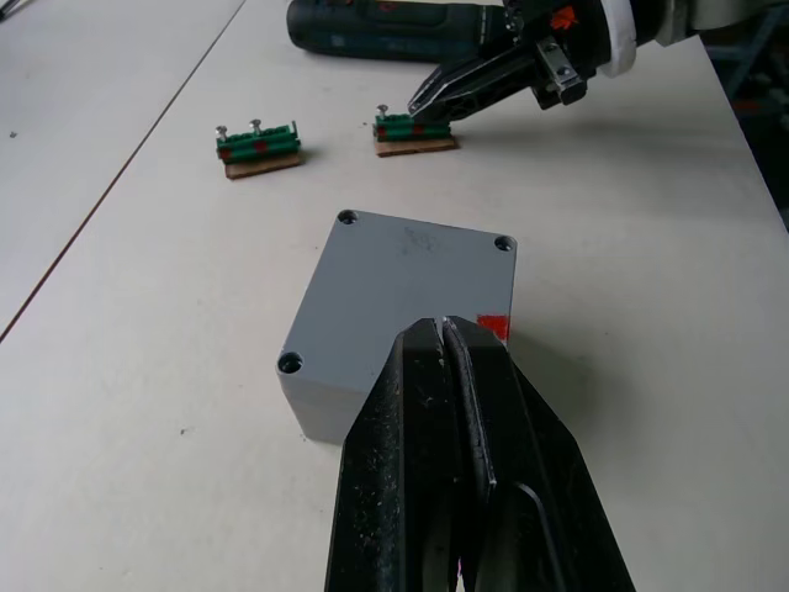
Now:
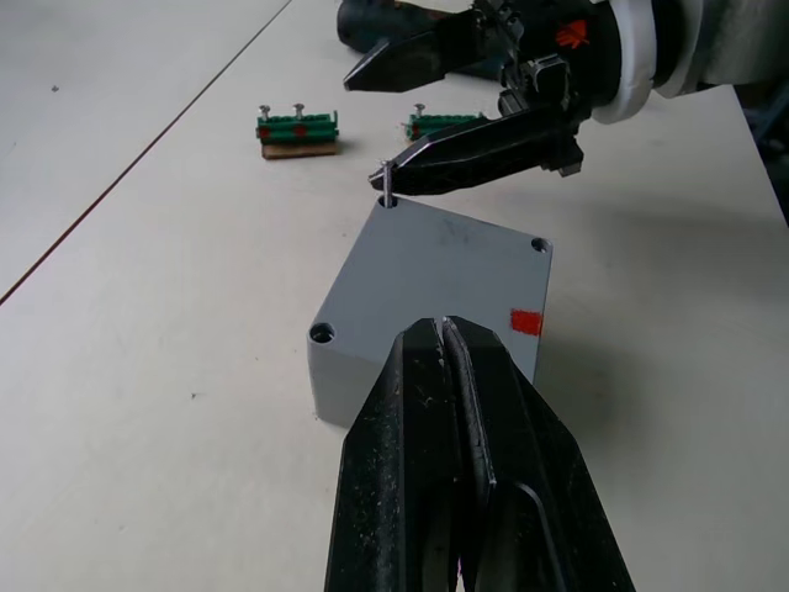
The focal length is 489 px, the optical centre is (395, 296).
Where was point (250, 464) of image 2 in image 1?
[242, 494]
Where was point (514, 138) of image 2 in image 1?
moved
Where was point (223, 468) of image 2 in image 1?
[216, 501]
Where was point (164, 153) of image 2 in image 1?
[128, 187]
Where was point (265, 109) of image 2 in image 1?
[222, 129]
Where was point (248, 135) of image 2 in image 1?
[210, 157]
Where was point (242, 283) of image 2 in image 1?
[217, 311]
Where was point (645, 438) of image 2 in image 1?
[632, 419]
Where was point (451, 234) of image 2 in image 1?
[409, 244]
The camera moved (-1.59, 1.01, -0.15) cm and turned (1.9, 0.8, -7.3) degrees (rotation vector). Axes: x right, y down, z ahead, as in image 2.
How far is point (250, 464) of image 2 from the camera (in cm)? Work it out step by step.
In image 1: (242, 494)
Lens distortion: small
Corrected for the turn = (242, 494) rotated by (-1.9, -0.8, 7.3) degrees = (207, 492)
Disparity in x = 207 - 250 = -43 px
Pixels from centre = 207 - 395 = -188 px
Depth = (focal length * move right - pixels from centre * move ahead) / disparity = (489 * (-1.59) - (-188) * (-0.15)) / (-43) = (-777.51 - 28.2) / (-43) = -805.71 / (-43) = 18.7 cm
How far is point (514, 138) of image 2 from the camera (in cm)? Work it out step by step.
In image 1: it moved, so can't triangulate
Depth ~ 18.5 cm
